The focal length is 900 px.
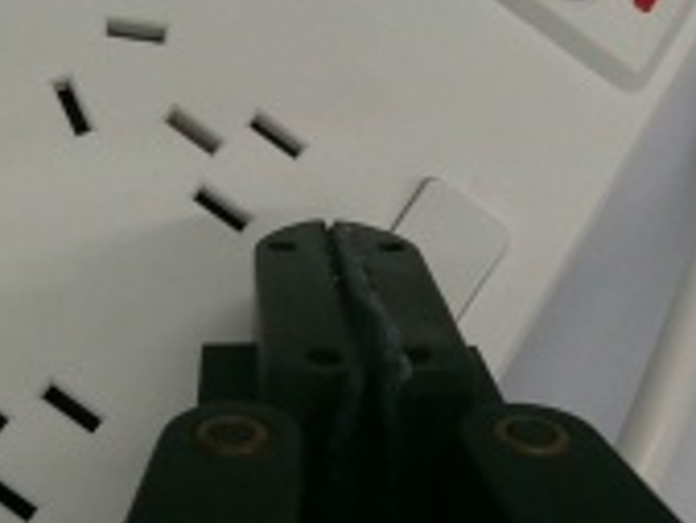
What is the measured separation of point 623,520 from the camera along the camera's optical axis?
66mm

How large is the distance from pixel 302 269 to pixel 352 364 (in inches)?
0.61

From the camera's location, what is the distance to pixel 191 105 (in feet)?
0.386

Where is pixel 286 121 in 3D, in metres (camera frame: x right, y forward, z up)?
(-0.009, 0.120, 0.019)

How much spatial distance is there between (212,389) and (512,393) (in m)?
0.071

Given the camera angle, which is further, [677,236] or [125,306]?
[677,236]

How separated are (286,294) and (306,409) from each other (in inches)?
0.56

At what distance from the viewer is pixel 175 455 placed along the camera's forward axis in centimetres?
7.0

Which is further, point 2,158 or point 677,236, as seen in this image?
point 677,236

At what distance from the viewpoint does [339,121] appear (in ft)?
0.400

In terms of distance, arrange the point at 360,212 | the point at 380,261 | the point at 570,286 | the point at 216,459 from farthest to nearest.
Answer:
1. the point at 570,286
2. the point at 360,212
3. the point at 380,261
4. the point at 216,459

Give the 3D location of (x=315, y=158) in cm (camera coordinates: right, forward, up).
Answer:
(-0.5, 12.0, 1.4)

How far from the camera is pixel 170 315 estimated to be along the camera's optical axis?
0.110 metres

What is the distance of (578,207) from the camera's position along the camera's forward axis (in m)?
0.128

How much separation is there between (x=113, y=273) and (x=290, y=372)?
1.56 inches

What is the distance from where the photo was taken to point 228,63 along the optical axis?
120 mm

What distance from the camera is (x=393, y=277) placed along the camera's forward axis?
0.301 ft
